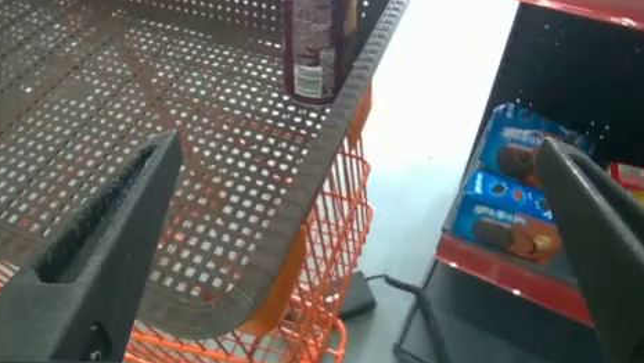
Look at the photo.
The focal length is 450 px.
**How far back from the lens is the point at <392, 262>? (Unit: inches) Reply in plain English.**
Estimated at 49.8 in.

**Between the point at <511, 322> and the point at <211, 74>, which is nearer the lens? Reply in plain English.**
The point at <211, 74> is the nearer one.

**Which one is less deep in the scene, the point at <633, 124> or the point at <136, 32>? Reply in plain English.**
The point at <136, 32> is nearer the lens.

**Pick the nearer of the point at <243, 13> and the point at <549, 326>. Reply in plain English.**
The point at <243, 13>, it seems.

